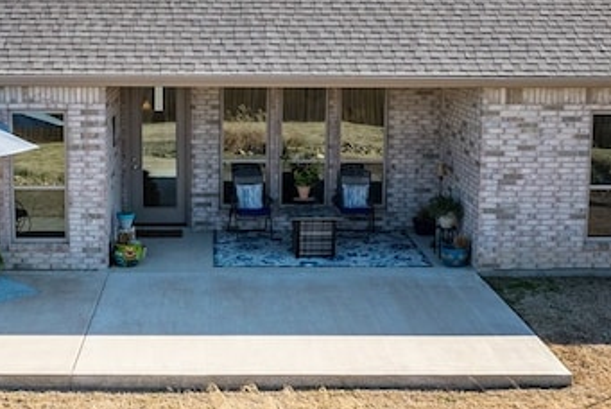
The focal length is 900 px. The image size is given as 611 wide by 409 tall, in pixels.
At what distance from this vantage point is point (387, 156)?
1508cm

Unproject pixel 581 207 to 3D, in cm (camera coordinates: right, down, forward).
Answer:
(384, 2, 1311)

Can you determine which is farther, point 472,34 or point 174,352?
point 472,34

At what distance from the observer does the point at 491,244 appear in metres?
13.0

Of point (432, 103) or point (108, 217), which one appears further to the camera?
point (432, 103)

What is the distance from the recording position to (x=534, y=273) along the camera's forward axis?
1313 cm

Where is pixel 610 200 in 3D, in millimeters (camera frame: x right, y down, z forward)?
(4291, -82, 13290)

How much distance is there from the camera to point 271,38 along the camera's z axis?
1305cm

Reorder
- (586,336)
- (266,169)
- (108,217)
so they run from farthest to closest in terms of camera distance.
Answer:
(266,169) → (108,217) → (586,336)

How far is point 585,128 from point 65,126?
7.19m

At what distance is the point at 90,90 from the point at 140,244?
2.55 meters

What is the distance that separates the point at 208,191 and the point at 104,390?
6257 mm

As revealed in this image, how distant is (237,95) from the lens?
48.2ft

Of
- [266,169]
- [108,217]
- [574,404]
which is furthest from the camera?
[266,169]

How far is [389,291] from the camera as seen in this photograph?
12.0m

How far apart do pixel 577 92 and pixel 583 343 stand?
3.88 meters

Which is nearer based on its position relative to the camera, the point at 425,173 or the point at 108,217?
the point at 108,217

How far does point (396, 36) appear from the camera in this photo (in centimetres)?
1326

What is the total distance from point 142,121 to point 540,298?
683cm

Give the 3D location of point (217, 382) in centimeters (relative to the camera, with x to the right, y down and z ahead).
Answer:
(-88, 177, 908)

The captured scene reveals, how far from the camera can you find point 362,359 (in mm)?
9665

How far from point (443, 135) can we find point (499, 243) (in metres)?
2.53

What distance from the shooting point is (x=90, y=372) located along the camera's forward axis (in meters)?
9.03
